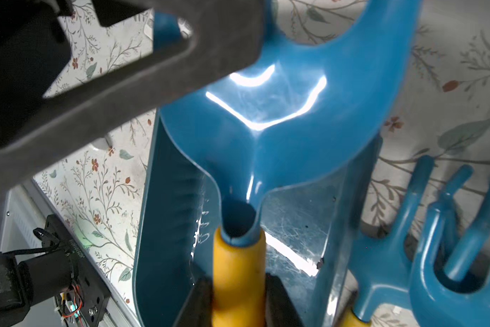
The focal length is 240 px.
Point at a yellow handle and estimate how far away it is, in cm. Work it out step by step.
Pixel: (238, 309)
Opposite edges: (213, 298), (264, 300)
Apparent span = √((264 - 213)² + (300 - 298)²) = 51 px
True span ≈ 1.7 cm
Distance from the camera = focal length · true span / apparent span = 240 · 1.7 / 51 = 8.0 cm
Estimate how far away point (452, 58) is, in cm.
15.6
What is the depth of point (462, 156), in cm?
15.5
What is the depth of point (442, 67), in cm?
15.9
